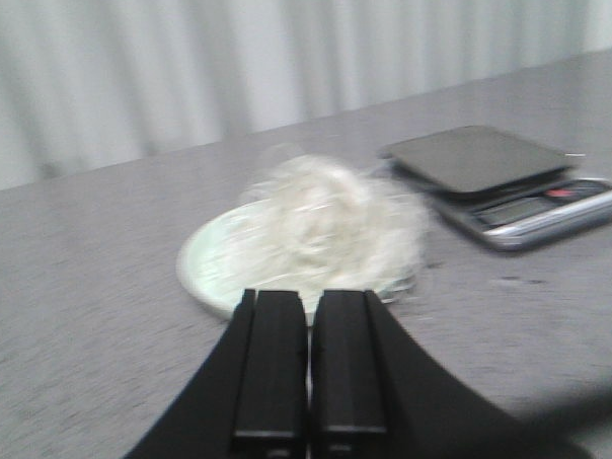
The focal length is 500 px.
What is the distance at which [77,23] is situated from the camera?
1.992 ft

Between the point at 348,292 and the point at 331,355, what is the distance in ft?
0.08

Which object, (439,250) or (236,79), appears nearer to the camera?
(439,250)

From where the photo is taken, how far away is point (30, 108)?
654 mm

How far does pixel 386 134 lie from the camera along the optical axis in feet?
2.26

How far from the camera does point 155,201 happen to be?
1.859ft

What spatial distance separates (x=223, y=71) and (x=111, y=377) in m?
0.54

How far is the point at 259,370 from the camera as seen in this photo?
86 mm

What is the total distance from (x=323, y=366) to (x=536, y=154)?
44.4 centimetres

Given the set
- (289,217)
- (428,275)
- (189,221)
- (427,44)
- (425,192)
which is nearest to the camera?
(289,217)

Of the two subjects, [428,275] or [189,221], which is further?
[189,221]

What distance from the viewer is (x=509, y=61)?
929 millimetres

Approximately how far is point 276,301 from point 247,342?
0.02 meters

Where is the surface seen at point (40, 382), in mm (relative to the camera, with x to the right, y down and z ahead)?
(-167, 96, 322)

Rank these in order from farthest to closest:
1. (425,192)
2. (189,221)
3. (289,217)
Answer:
(189,221) > (425,192) > (289,217)

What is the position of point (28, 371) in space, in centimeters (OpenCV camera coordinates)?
(-18.1, 9.2, 33.3)

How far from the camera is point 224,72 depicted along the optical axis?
29.56 inches

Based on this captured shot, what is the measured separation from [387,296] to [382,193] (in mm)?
85

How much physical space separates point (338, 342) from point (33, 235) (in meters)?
0.51

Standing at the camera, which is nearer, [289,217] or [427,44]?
[289,217]

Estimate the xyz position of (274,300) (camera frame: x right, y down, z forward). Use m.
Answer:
(-0.007, 0.015, 0.108)

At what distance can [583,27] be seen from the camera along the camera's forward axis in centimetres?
98.8

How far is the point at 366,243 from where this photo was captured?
347 mm
